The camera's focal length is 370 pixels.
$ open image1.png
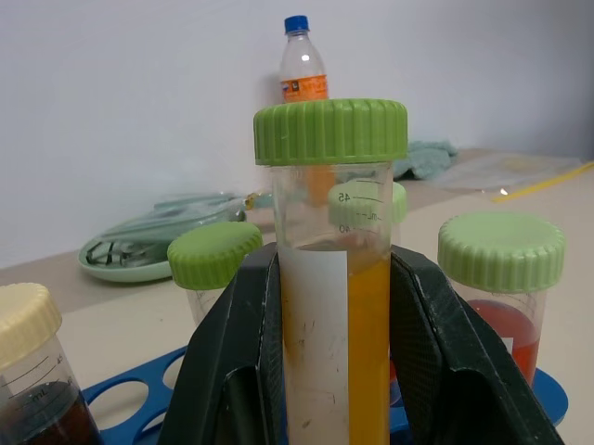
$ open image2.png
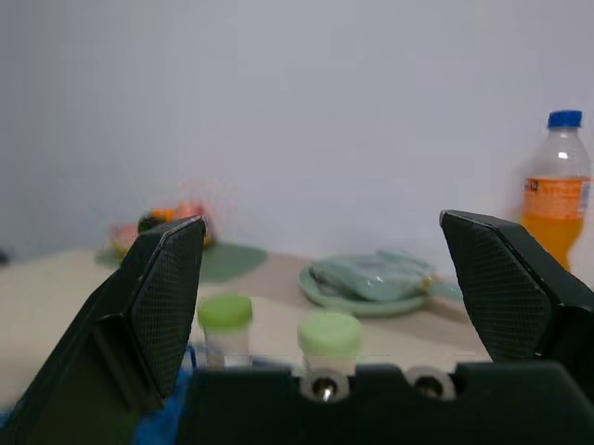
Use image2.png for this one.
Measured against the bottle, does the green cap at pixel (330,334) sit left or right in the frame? right
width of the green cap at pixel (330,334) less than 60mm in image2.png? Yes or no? Yes.
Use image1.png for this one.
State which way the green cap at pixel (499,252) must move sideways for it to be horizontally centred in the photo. left
